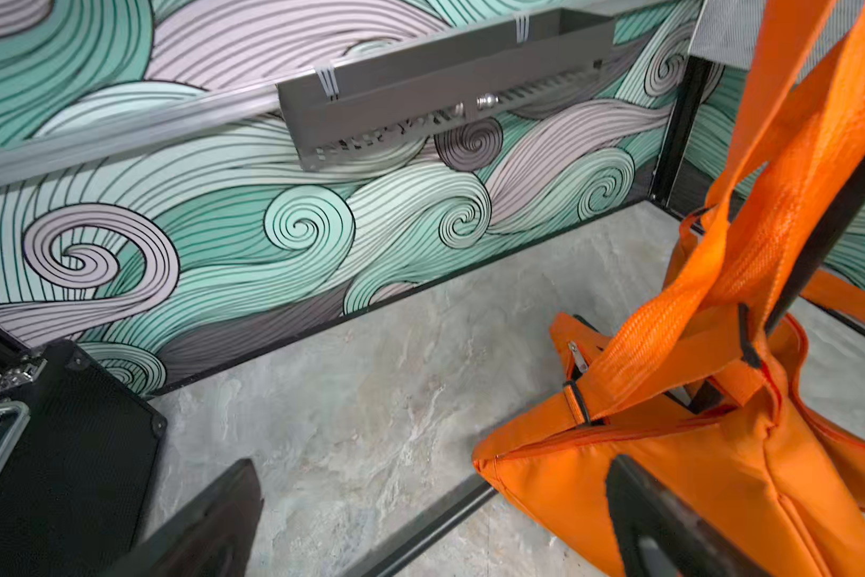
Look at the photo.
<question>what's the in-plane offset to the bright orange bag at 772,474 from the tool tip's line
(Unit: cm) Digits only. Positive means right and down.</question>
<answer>17.5, 8.3</answer>
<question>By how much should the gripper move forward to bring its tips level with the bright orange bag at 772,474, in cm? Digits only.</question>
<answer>5.5</answer>
